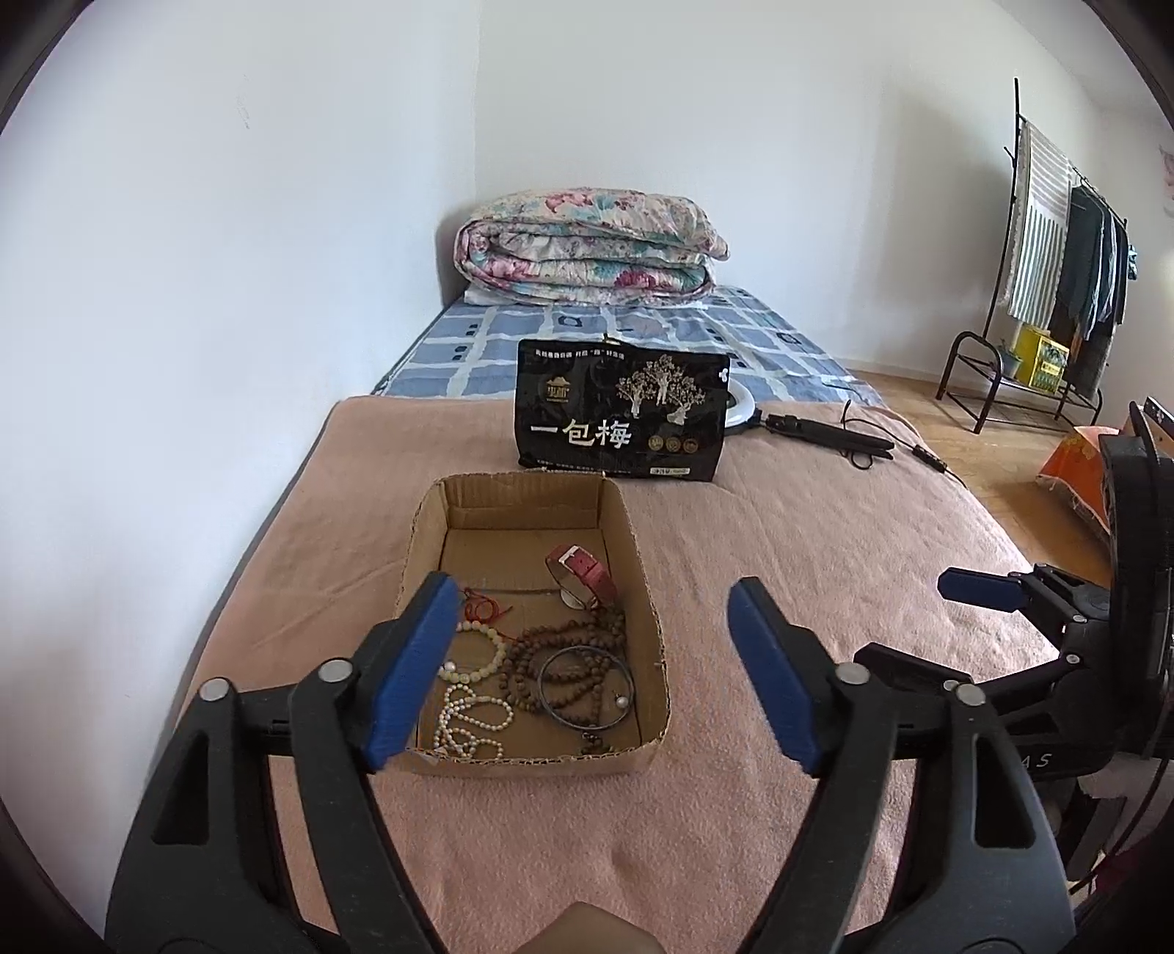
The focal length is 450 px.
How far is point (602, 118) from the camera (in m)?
1.272
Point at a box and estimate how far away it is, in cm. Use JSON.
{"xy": [491, 531], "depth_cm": 43.3}
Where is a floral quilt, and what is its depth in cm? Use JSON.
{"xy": [593, 246], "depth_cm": 111.6}
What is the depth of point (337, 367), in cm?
60.8
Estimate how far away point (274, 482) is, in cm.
45.0
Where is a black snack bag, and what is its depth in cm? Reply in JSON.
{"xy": [617, 409], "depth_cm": 50.0}
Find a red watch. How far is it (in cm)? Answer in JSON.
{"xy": [577, 571], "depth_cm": 32.9}
